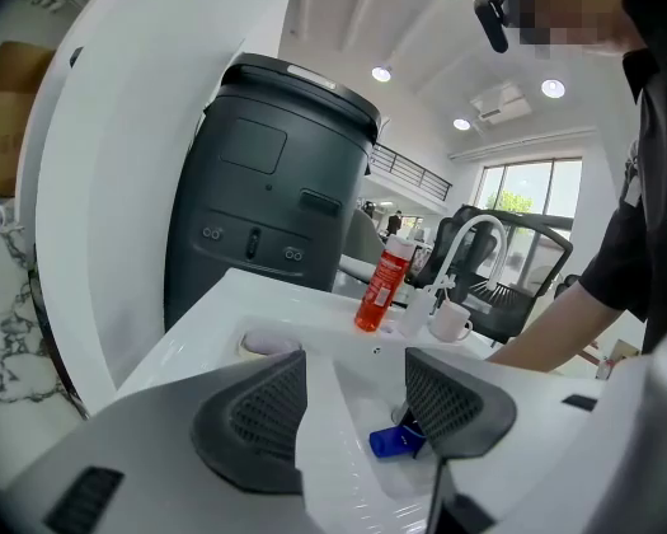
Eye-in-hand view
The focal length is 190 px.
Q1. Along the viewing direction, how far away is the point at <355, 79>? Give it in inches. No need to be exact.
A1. 151 inches

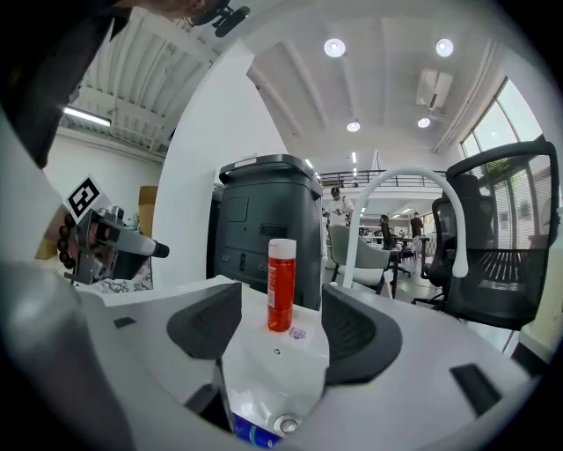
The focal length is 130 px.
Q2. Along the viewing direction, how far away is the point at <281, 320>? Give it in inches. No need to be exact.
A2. 10 inches

